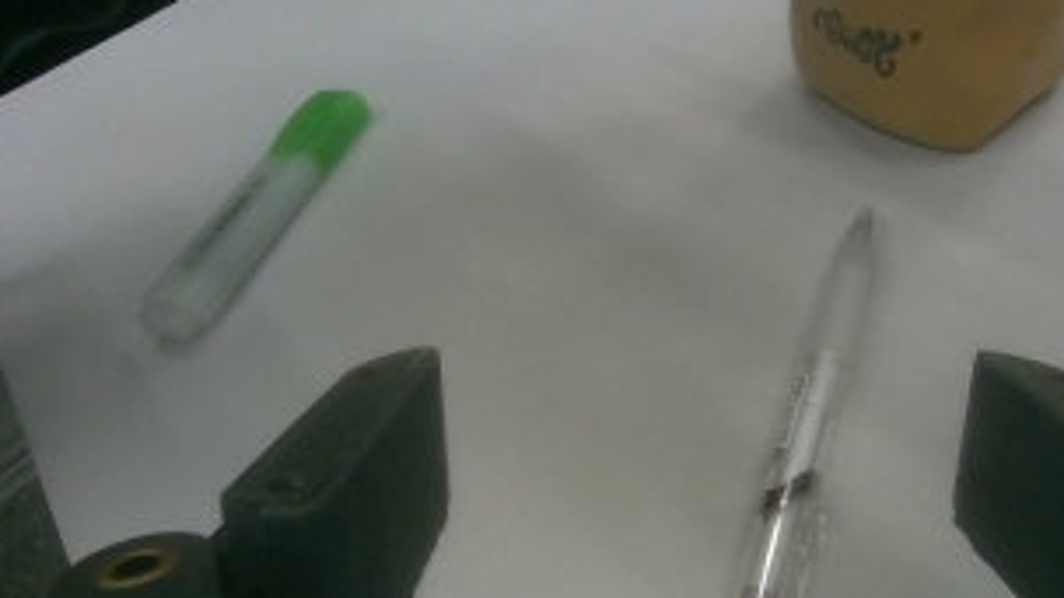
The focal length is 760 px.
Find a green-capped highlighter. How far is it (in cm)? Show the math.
Location: (250, 222)
Edges: (155, 338), (357, 95)
Apparent span = sqrt((357 - 155)^2 + (338 - 95)^2) = 316 px
Physical span ≈ 12.1 cm
Depth = focal length * physical span / apparent span = 760 * 12.1 / 316 = 29.1 cm
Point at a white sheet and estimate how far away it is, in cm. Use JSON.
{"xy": [593, 187], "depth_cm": 25.3}
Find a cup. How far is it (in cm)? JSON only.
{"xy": [943, 29], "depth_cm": 19.5}
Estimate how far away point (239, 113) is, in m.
0.339
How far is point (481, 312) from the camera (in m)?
0.231
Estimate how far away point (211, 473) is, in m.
0.217
